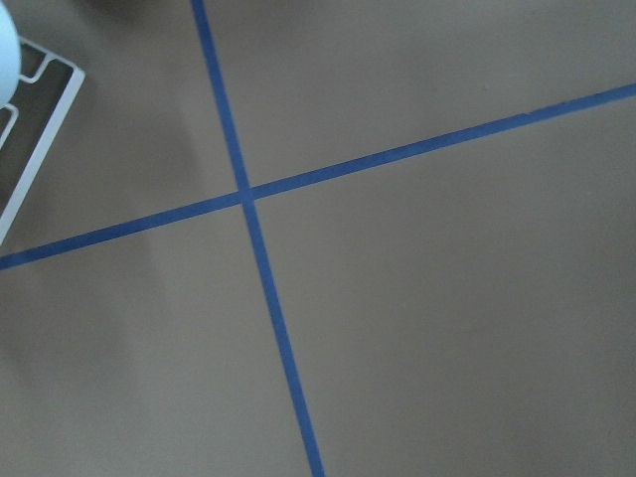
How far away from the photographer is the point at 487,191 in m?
0.372

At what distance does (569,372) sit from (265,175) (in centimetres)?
29.2

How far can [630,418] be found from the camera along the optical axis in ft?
1.230

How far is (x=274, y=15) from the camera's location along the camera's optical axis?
367 millimetres

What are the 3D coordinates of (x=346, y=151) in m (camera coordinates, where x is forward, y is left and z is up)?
(0.369, -0.022, 0.072)

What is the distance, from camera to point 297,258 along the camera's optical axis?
14.50 inches

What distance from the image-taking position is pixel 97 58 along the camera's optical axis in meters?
0.363

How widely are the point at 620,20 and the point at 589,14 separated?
26mm

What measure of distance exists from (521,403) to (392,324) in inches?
4.86

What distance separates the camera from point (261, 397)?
368 millimetres

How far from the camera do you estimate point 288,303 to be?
0.368 m

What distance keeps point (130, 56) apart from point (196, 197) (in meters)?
0.123

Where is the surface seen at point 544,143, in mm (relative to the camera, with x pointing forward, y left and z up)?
(373, -182, 79)

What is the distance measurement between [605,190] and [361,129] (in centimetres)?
20.5

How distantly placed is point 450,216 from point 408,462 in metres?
0.201

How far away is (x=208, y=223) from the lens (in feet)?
1.203

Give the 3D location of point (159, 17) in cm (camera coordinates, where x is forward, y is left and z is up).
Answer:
(36.4, 12.5, 17.7)

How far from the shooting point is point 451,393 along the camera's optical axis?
1.219 feet
